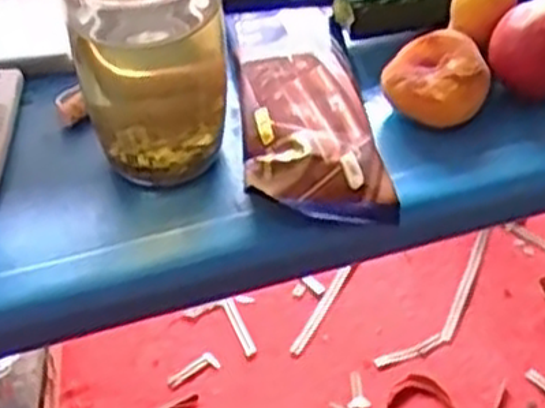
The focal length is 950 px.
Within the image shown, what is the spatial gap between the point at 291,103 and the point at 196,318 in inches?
20.66

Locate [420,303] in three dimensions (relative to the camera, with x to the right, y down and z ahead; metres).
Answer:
(0.161, 0.109, 1.046)

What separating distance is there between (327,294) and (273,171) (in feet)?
1.873

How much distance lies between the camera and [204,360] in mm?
979

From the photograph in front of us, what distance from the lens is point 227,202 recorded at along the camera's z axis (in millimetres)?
498

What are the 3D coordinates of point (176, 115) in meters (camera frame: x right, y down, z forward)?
(-0.051, -0.047, 0.500)

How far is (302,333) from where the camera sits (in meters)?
1.010

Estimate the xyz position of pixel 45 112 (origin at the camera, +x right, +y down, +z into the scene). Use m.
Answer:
(-0.131, -0.053, 0.540)

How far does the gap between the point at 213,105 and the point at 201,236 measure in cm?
7.3

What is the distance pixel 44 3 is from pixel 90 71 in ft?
0.197

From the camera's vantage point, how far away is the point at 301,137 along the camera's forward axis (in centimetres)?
49.7

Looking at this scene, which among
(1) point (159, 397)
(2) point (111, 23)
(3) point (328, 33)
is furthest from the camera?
(1) point (159, 397)

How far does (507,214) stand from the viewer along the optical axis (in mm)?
526

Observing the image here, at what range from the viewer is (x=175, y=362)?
978mm

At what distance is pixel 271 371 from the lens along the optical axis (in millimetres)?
982

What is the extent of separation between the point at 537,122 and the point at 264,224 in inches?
6.95

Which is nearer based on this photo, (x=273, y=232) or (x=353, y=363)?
(x=273, y=232)

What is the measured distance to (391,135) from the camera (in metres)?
0.548

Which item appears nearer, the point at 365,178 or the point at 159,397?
the point at 365,178

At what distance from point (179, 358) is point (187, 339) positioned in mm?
24

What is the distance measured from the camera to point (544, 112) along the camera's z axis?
1.807 feet

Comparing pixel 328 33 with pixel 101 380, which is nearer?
pixel 328 33

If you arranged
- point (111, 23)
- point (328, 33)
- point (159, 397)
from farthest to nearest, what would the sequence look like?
point (159, 397) → point (328, 33) → point (111, 23)
